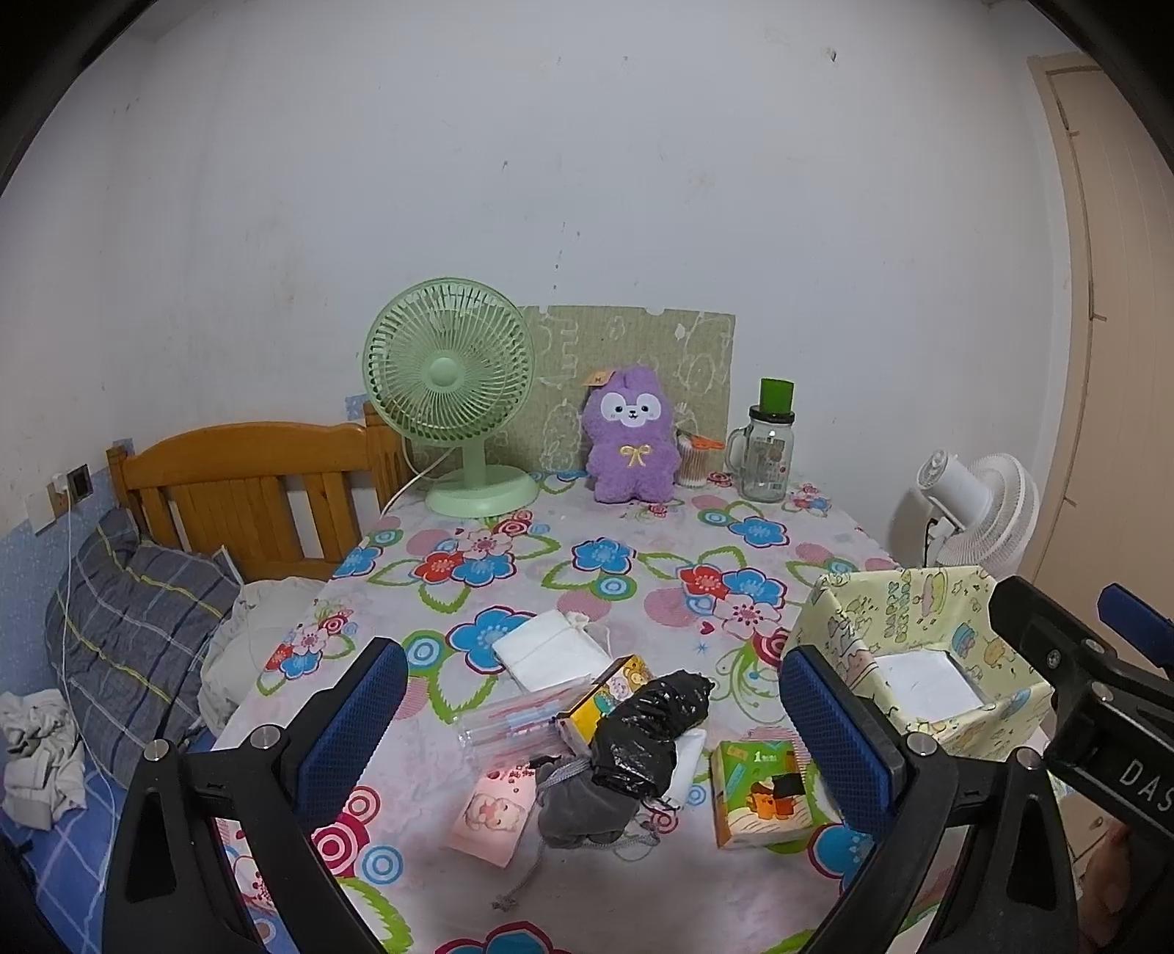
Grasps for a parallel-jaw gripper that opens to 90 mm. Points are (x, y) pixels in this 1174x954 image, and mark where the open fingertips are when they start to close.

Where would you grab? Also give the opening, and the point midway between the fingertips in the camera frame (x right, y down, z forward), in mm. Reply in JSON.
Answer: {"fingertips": [[696, 802], [810, 791]], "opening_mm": 78, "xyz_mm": [104, 181, 232]}

